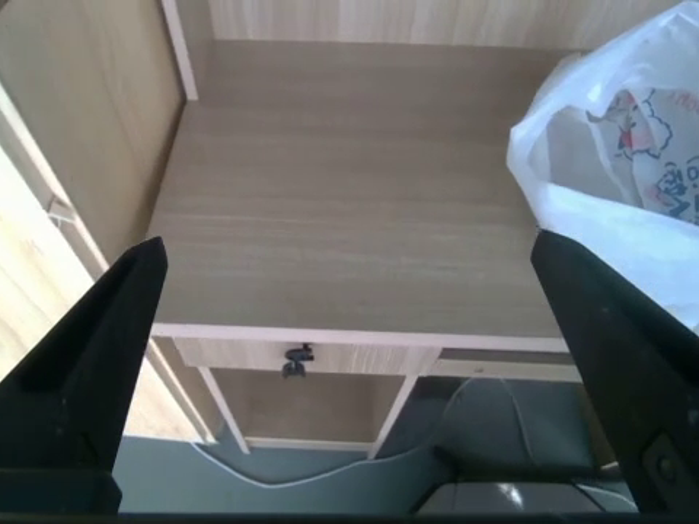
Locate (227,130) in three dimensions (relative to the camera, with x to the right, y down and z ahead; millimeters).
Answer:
(-152, -162, 589)

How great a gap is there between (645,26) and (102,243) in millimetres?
566

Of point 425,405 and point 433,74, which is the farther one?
point 425,405

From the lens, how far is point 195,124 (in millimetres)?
589

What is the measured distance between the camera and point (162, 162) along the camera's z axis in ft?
1.85

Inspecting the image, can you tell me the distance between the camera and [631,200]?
569 mm

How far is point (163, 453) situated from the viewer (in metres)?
1.02

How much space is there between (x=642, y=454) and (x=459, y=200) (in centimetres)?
47.5

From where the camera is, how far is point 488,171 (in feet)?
1.92

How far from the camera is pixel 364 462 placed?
1.05m

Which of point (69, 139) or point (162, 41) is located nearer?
point (69, 139)

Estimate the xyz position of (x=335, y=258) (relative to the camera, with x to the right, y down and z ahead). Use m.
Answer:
(-0.016, -0.003, 0.492)

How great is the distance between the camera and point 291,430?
962 millimetres

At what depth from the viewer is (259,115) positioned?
1.996 ft

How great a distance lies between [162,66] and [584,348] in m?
0.56

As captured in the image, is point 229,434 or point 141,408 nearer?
point 141,408

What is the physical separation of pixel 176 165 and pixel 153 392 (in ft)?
1.26

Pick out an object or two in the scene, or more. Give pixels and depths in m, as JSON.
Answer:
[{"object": "shopping bag", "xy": [653, 173], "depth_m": 0.583}]
